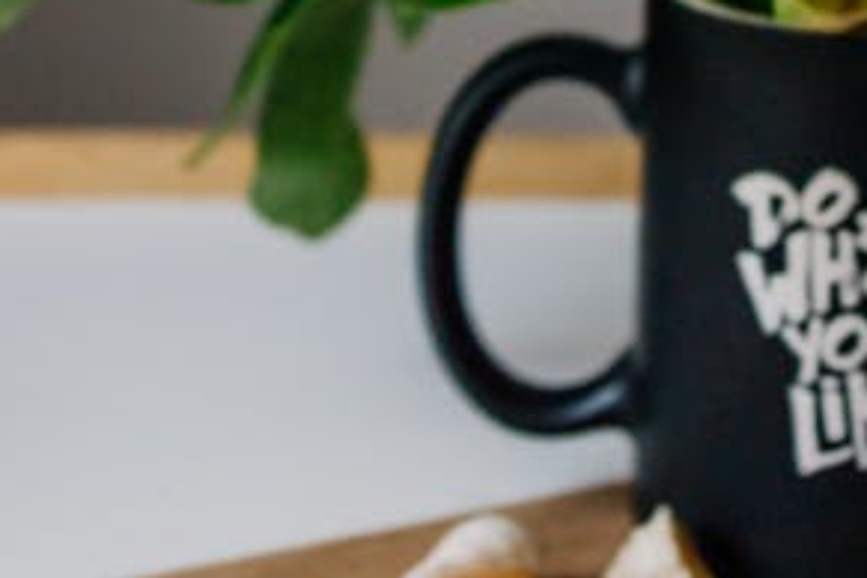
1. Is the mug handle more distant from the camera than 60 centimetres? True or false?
true
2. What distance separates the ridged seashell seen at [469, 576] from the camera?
74.9 centimetres
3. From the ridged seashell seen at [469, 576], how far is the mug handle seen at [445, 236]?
7.0 centimetres
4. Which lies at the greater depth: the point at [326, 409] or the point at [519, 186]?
the point at [519, 186]
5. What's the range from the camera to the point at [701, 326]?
75.1 centimetres
